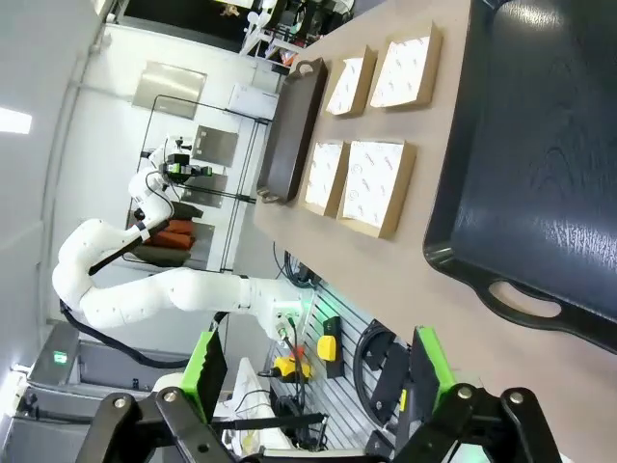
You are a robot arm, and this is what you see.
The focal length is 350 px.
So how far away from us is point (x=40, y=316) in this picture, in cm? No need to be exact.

330 centimetres.

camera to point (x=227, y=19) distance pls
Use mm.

3612 millimetres.

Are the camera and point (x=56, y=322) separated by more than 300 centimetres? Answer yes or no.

Yes.

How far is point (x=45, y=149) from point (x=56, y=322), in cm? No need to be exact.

231 centimetres.

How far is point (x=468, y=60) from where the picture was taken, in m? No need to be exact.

0.36 metres.

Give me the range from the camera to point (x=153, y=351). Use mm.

4184 millimetres.

